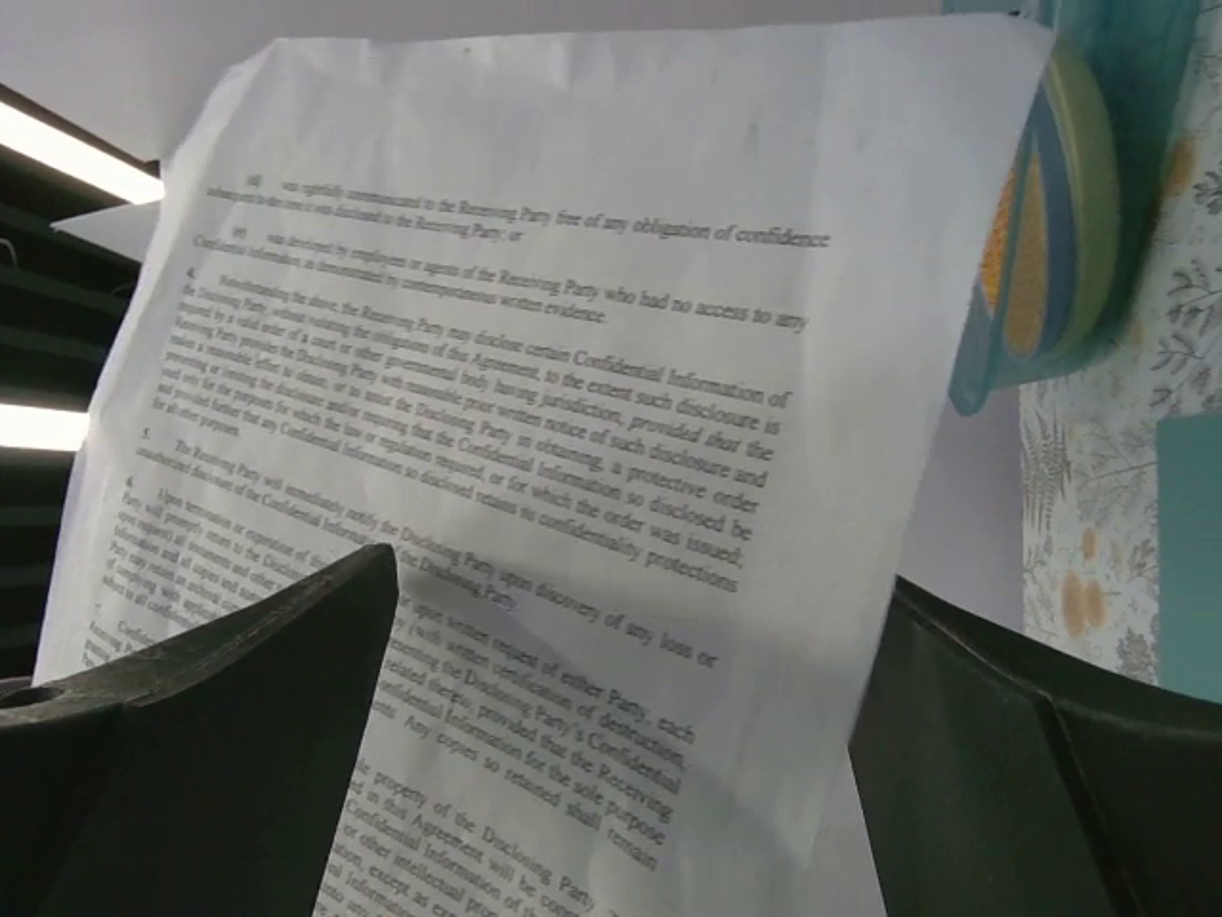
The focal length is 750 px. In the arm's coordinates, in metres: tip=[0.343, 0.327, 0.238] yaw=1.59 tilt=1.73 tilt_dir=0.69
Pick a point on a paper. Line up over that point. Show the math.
Paper: at (583, 319)
Spot straight below the gripper: (604, 563)
Gap right in the picture ≈ -0.002 m
Gap up in the picture ≈ -0.048 m, ignoring height (the point only appears above the landing spot because of the viewpoint)
Picture right, in the arm's axes = (cos(yaw), sin(yaw)) = (cos(1.59), sin(1.59)) = (-0.019, 1.000)
Picture up, in the arm's axes = (-sin(yaw), cos(yaw)) = (-1.000, -0.019)
Move = gap right * picture right + gap up * picture up = -0.002 * (-0.019, 1.000) + (-0.048) * (-1.000, -0.019) = (0.048, -0.001) m
Goal = tip + move = (0.343, 0.327) + (0.048, -0.001) = (0.391, 0.326) m
Distance to move = sqrt(0.048^2 + (-0.001)^2) = 0.048 m
Lined up to begin with (within 0.02 m)? 0.048 >= 0.02, so no
